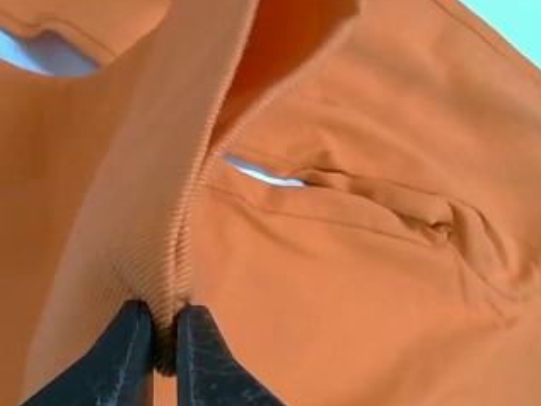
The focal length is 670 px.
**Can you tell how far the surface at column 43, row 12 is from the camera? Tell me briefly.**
In this image, the depth of the surface at column 43, row 12 is roughly 0.435 m.

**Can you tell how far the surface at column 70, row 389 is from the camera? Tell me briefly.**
In this image, the depth of the surface at column 70, row 389 is roughly 0.089 m.

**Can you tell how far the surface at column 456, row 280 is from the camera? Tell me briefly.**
In this image, the depth of the surface at column 456, row 280 is roughly 0.568 m.

